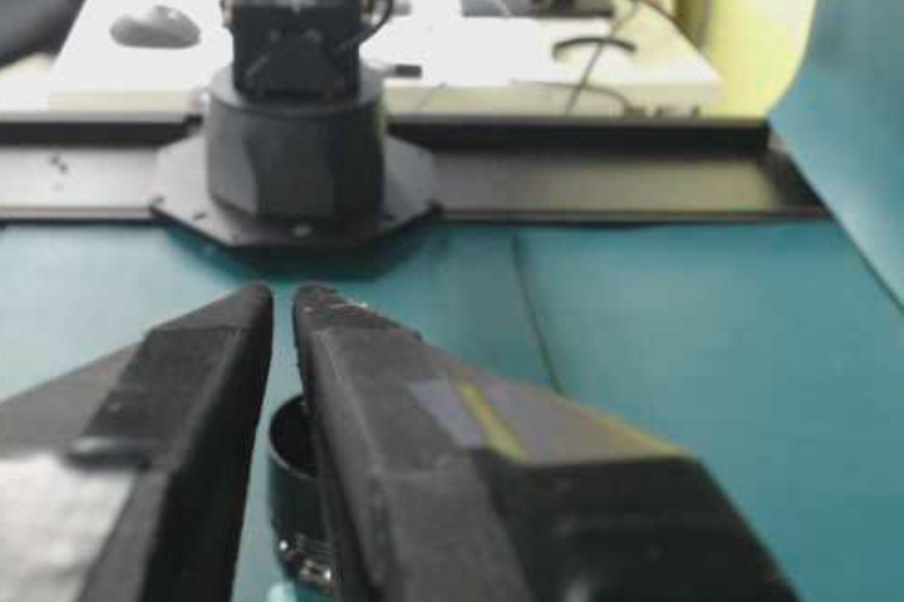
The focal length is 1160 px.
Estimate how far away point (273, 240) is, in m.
0.781
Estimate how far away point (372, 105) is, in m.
0.781
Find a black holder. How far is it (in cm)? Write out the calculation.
Pixel: (299, 488)
Endpoints: (280, 406), (307, 586)
Span in the image = sqrt((307 - 280)^2 + (586 - 406)^2) = 182 px
Actual span ≈ 8.0 cm
Depth = focal length * actual span / span in the image = 1160 * 8.0 / 182 = 51.0 cm
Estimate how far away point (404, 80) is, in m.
1.133
